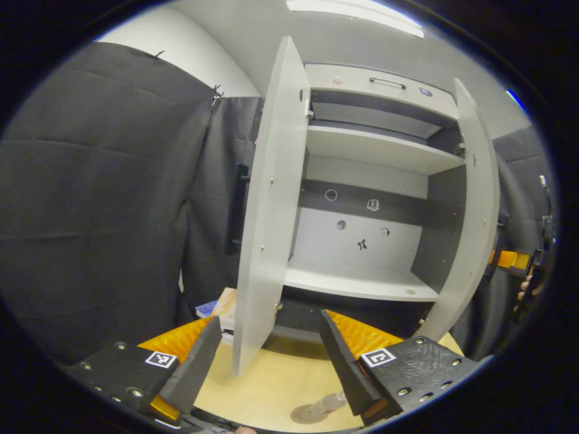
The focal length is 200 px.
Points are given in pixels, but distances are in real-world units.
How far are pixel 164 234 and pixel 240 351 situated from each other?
83.0 centimetres

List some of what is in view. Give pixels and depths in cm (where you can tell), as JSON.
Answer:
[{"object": "wooden table", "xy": [277, 386]}, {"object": "cabinet", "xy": [379, 157], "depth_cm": 56.5}, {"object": "bottle", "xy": [329, 402]}, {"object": "coaster", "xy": [308, 413]}]

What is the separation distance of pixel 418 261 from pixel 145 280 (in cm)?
122.5

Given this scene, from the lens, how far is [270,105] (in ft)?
0.695

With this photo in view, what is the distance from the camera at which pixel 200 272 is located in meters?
0.970

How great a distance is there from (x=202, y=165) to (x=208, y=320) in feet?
3.530

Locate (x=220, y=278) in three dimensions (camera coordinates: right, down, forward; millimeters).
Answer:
(-378, 390, 975)

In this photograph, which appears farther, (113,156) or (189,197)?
(189,197)

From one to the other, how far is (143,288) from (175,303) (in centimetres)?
26.9

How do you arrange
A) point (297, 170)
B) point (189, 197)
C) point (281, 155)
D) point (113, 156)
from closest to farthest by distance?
point (281, 155) → point (297, 170) → point (113, 156) → point (189, 197)

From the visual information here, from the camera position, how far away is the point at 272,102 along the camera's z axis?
0.693 feet

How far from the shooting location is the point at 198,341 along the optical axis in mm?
90

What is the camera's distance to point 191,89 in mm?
834

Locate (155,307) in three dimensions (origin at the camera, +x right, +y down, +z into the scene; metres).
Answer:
(-0.704, 0.561, 0.748)

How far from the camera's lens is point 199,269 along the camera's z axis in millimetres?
970

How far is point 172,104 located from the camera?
2.437 feet

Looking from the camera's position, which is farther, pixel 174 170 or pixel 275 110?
pixel 174 170

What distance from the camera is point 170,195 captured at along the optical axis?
0.861 meters
